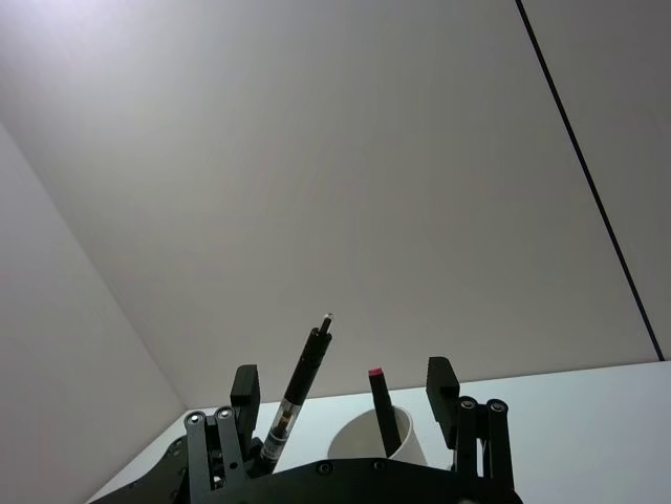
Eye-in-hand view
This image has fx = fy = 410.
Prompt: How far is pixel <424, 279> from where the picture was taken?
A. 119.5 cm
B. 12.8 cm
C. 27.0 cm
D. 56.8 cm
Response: D

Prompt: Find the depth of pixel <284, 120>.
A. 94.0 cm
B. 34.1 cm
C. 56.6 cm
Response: C

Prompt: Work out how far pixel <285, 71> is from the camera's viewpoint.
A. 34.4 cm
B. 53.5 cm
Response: B

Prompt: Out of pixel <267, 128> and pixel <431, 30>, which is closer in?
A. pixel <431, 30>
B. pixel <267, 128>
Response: A

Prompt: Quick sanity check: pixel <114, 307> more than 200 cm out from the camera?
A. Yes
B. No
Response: B

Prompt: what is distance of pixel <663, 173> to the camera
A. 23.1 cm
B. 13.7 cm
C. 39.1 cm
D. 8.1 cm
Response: C

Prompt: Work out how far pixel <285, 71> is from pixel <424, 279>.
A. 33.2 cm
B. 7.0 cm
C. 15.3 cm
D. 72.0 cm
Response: A

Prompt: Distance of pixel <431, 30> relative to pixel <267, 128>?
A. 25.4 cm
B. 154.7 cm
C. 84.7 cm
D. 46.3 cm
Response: A

